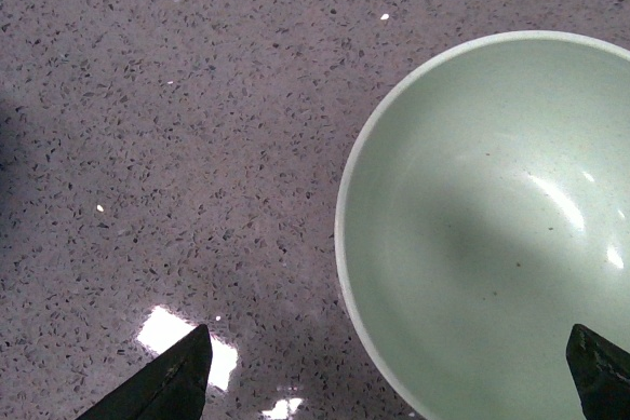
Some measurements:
The green bowl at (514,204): still ahead of the fingertips after they advance 10 centimeters in the direction they face?
No.

In which lateral direction, left or right, does the green bowl sit relative to the gripper? Tell me briefly.
Right, I think.

